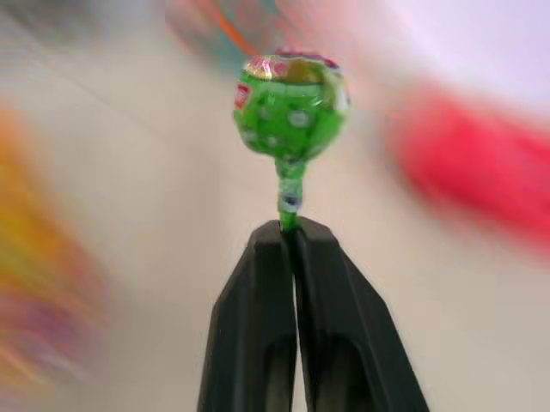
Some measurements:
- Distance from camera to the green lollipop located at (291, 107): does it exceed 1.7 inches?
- Yes.
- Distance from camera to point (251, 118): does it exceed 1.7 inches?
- Yes.
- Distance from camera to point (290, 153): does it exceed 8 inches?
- No.
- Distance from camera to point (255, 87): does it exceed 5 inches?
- No.
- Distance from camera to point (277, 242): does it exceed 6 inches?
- No.
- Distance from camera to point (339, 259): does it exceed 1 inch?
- Yes.
